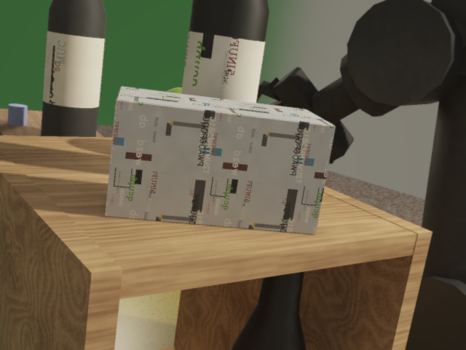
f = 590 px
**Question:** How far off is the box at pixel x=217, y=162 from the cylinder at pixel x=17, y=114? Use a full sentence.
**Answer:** The distance from the cylinder at pixel x=17, y=114 to the box at pixel x=217, y=162 is 41.5 cm.

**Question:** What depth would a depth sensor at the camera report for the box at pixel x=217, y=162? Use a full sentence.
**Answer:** The depth of the box at pixel x=217, y=162 is 36.1 cm.

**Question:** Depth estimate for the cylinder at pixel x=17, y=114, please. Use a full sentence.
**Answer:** The distance between the camera and the cylinder at pixel x=17, y=114 comes out to 69.2 cm.

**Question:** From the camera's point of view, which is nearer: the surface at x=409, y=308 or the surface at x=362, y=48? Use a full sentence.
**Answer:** In the comparison between the surface at x=409, y=308 and the surface at x=362, y=48, the closer to the camera is the surface at x=409, y=308.

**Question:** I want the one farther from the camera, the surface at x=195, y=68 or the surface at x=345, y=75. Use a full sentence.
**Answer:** Between the surface at x=195, y=68 and the surface at x=345, y=75, the more distant from the lens is the surface at x=345, y=75.

